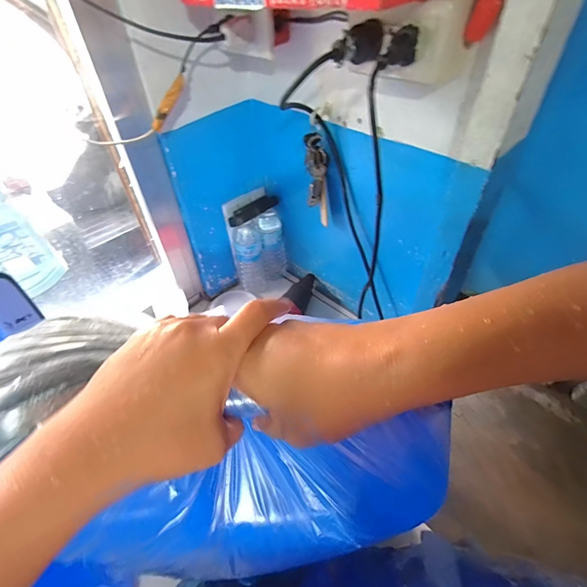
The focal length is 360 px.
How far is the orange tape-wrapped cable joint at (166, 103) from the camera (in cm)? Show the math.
Edge pixels: (184, 75), (152, 130)
Real size ≈ 9.5 cm
Size in the image = √((184 - 152)² + (130 - 75)²) = 64 px
Depth = focal length · real size / size in the image = 360 · 9.5 / 64 = 53.4 cm
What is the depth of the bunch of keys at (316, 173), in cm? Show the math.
Edge pixels: (317, 132), (323, 226)
Real size ≈ 16.1 cm
Size in the image = √((323 - 317)² + (226 - 132)²) = 94 px
Depth = focal length · real size / size in the image = 360 · 16.1 / 94 = 61.7 cm
